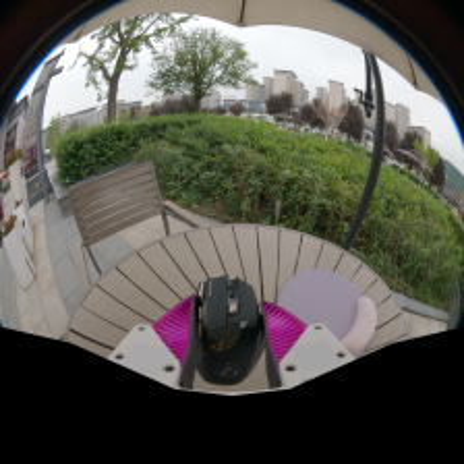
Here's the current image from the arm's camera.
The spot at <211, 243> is 0 centimeters above the table.
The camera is 31 centimeters above the table.
